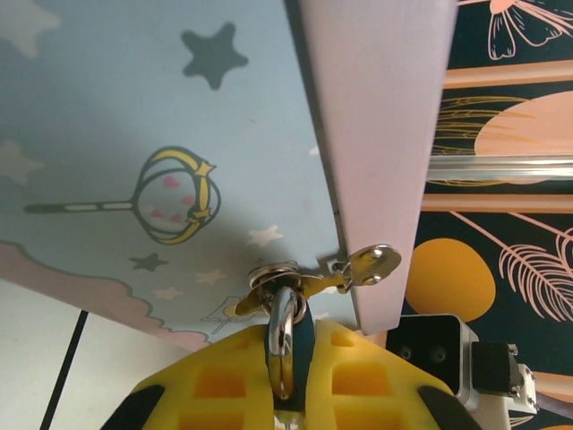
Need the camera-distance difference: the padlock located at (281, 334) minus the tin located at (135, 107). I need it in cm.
Approx. 2.4 cm.
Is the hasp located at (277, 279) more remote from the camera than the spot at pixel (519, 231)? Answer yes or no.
No.
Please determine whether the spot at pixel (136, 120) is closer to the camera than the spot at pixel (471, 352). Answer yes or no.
Yes.
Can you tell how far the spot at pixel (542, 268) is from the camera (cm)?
Approx. 68.3 cm.
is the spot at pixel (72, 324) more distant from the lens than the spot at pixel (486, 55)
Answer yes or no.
No.
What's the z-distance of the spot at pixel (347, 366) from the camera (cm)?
Approx. 7.1 cm.
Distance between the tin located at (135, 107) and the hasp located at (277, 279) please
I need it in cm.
Approx. 4.8 cm.
